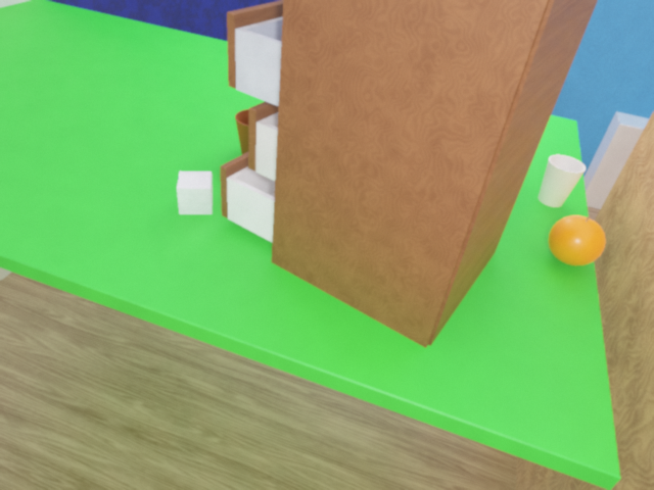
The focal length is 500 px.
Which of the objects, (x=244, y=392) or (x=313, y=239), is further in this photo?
(x=244, y=392)

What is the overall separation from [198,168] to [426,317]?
0.538 metres

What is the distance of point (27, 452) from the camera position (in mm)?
1385

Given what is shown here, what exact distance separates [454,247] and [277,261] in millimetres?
290

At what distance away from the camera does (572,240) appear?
78.5 centimetres

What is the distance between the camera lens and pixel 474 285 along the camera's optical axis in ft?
2.511

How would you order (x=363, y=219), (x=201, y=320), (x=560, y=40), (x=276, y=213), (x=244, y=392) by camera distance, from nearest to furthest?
(x=560, y=40) → (x=363, y=219) → (x=201, y=320) → (x=276, y=213) → (x=244, y=392)

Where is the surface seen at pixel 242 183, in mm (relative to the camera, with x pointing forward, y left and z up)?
(753, 127, 93)

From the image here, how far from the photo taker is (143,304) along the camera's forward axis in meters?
0.665

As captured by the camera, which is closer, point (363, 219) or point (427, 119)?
point (427, 119)

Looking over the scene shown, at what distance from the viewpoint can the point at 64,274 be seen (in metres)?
0.693

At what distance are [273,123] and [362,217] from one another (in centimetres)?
19.4

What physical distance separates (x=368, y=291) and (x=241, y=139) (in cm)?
45.9

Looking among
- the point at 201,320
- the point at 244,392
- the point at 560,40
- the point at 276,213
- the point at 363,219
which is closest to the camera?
the point at 560,40

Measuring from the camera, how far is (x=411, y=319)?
646 mm

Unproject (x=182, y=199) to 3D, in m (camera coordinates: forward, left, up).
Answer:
(0.809, 0.234, 0.074)

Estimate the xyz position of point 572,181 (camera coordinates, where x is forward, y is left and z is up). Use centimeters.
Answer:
(92.6, -45.5, 11.8)

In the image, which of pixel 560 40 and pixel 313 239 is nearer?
pixel 560 40

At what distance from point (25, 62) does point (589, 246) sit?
4.382 ft

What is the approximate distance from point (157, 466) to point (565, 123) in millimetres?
1446

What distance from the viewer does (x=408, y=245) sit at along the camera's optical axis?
1.940 ft

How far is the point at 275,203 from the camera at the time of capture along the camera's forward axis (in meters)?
0.689

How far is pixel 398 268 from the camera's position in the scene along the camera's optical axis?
0.618 meters
